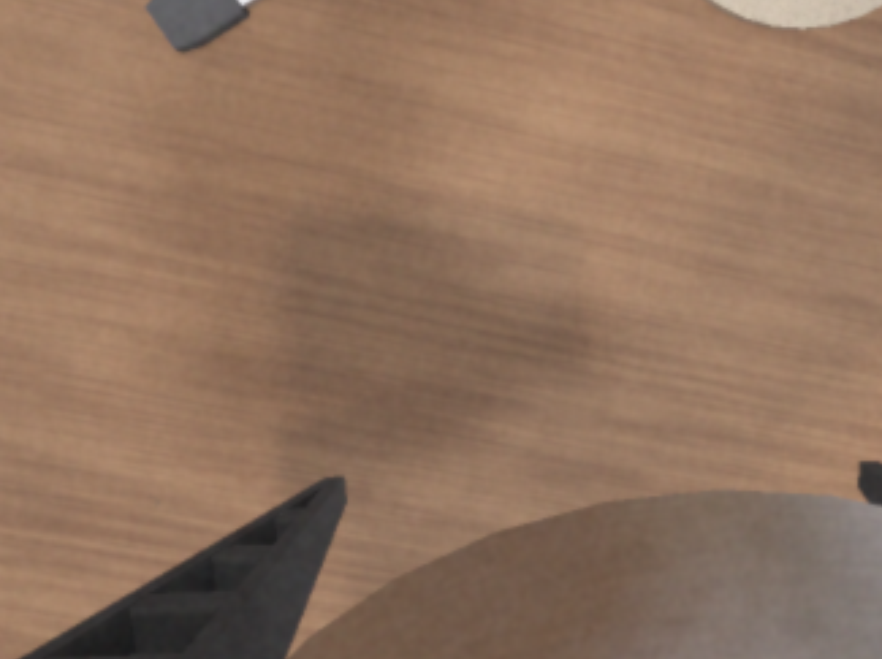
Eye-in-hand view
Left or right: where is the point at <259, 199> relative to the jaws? Left, no doubt.
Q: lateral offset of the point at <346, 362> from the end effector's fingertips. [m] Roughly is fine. 0.07 m to the left, approximately.
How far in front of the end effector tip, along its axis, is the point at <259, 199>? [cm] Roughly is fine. Roughly 11 cm.
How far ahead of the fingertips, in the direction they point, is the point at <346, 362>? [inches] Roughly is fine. 4 in more.
